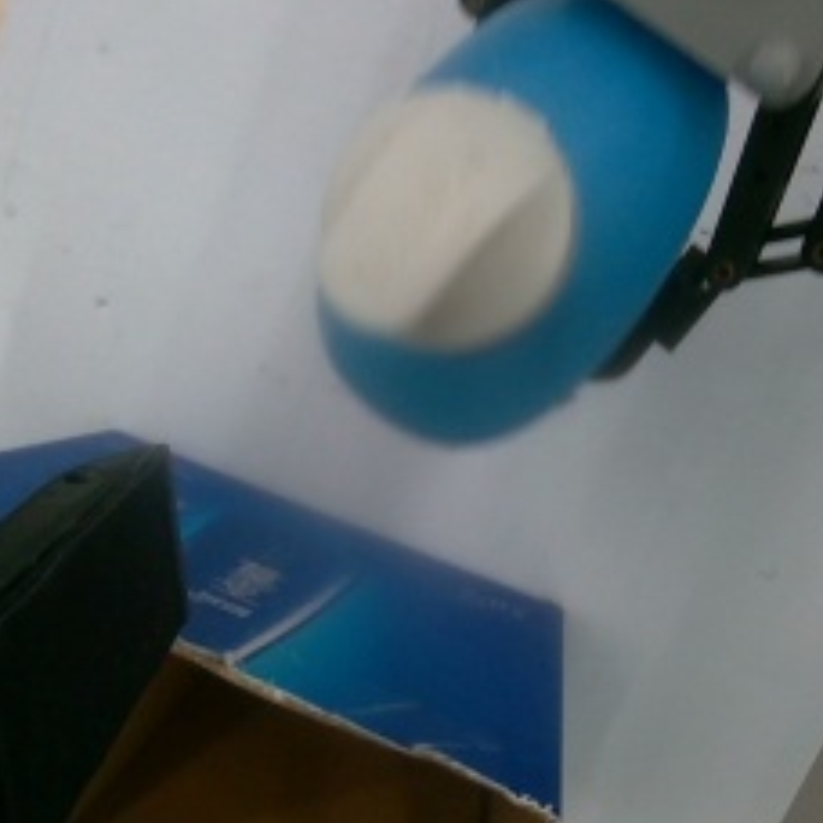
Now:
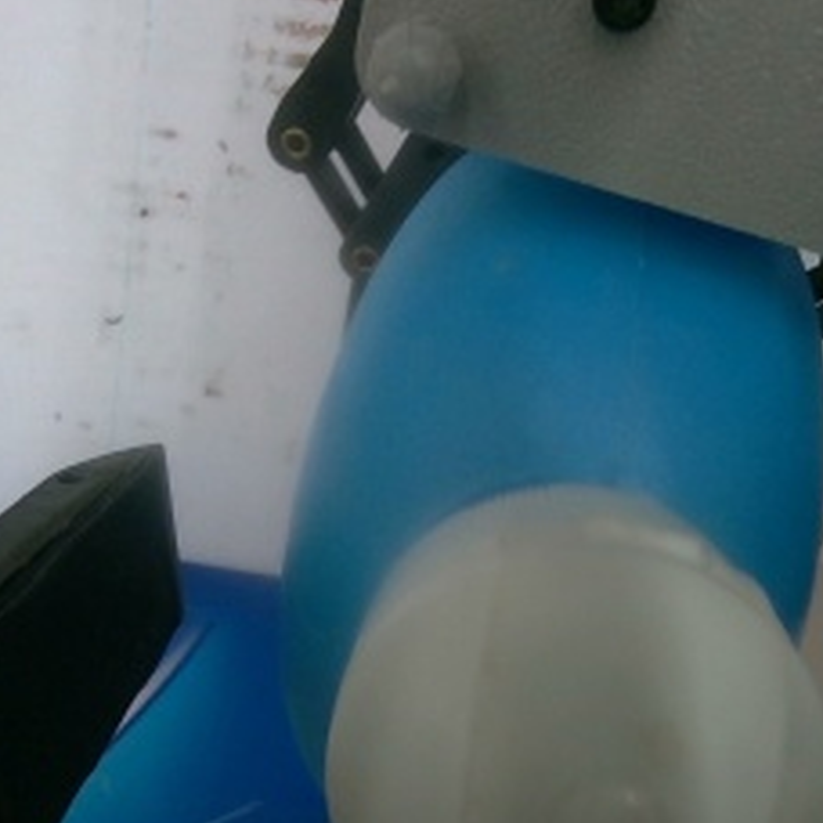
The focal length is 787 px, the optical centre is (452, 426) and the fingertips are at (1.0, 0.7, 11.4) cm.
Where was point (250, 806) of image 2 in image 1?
[410, 704]
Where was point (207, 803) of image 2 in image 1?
[380, 689]
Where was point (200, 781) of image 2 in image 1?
[371, 674]
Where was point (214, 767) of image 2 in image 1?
[382, 667]
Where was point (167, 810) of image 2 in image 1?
[351, 684]
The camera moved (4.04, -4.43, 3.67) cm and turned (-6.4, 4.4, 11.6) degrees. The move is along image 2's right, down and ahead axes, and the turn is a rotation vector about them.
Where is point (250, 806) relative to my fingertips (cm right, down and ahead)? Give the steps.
Same point in image 1: (410, 704)
Lens distortion: small
Corrected for the turn = (410, 704) rotated by (6.4, -4.4, -11.6) degrees = (398, 619)
Shift in y = 619 - 806 = -187 px
Pixels from centre = 619 - 426 = 193 px
Depth = (focal length × move down - pixels from centre × move ahead) / shift = (787 × (-4.43) - 193 × 3.67) / (-187) = (-3486.41 - 708.31) / (-187) = -4194.72 / (-187) = 22.4 cm
Right of the camera = (x - centre x) × depth / focal length = (250 - 452) × 22.4 / 787 = -5.7 cm
Down from the camera = (y - centre y) × depth / focal length = (806 - 426) × 22.4 / 787 = 10.8 cm
Offset = (right, down, depth) - fingertips = (-5.7, 10.8, 22.4) - (1.0, 0.7, 11.4) = (-6.7, 10.1, 11.0) cm
If I closed now, would that point be between the fingertips? no
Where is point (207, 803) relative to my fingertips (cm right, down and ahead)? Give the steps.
Same point in image 1: (380, 689)
Lens distortion: small
Corrected for the turn = (380, 689) rotated by (6.4, -4.4, -11.6) degrees = (367, 611)
Shift in y = 611 - 803 = -192 px
Pixels from centre = 611 - 426 = 185 px
Depth = (focal length × move down - pixels from centre × move ahead) / shift = (787 × (-4.43) - 185 × 3.67) / (-192) = (-3486.41 - 678.95) / (-192) = -4165.36 / (-192) = 21.7 cm
Right of the camera = (x - centre x) × depth / focal length = (207 - 452) × 21.7 / 787 = -6.8 cm
Down from the camera = (y - centre y) × depth / focal length = (803 - 426) × 21.7 / 787 = 10.4 cm
Offset = (right, down, depth) - fingertips = (-6.8, 10.4, 21.7) - (1.0, 0.7, 11.4) = (-7.8, 9.7, 10.3) cm
If I closed now, would that point be between the fingertips? no
